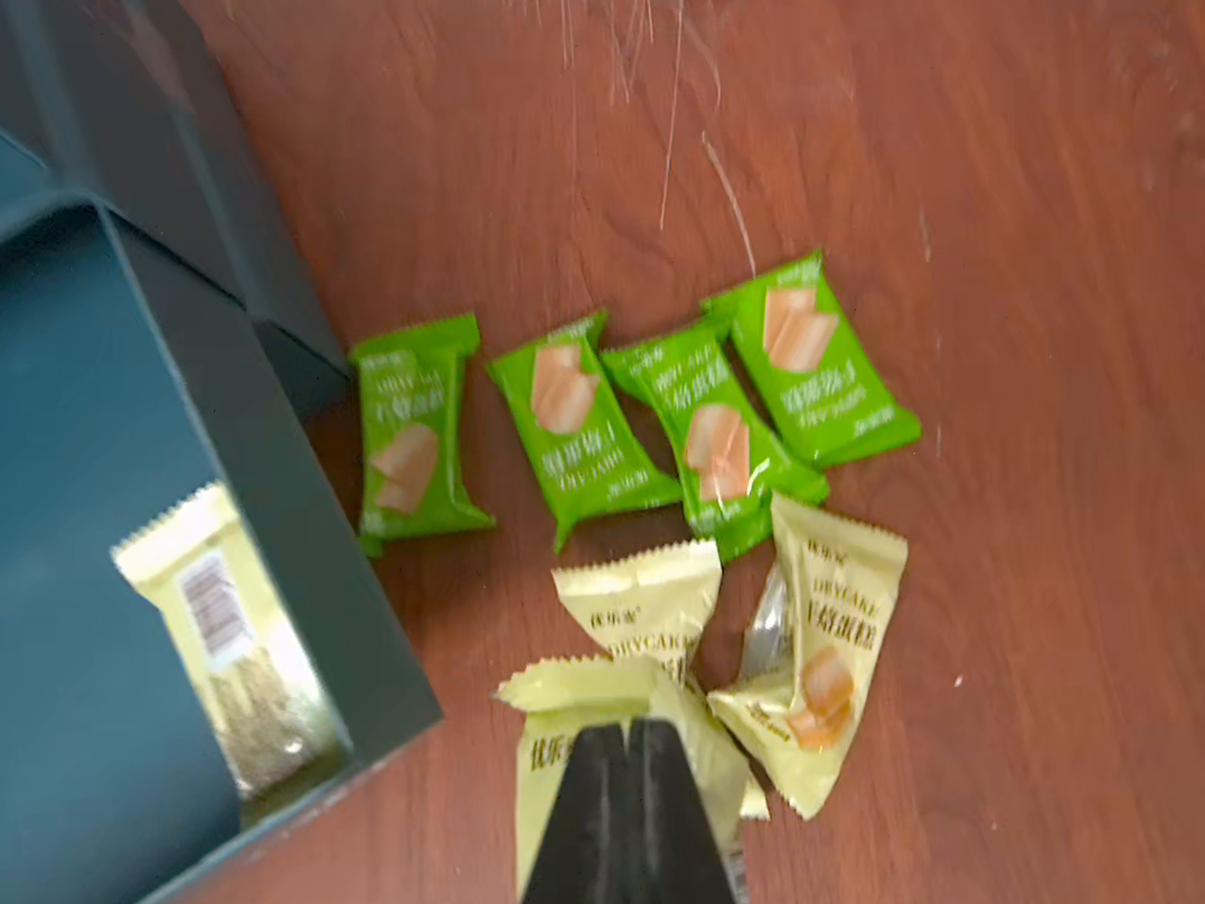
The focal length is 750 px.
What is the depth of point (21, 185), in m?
0.159
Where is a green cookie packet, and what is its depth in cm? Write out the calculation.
Position in the image: (841, 418)
Endpoints: (760, 276), (865, 457)
Size in pixels = √((865 - 760)² + (457 - 276)²) = 209 px
True size ≈ 7.3 cm
Depth = focal length × true size / size in pixels = 750 × 7.3 / 209 = 26.2 cm
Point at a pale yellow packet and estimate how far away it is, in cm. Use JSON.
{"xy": [841, 563], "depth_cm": 24.8}
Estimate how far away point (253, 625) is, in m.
0.187
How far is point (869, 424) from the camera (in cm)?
26.5
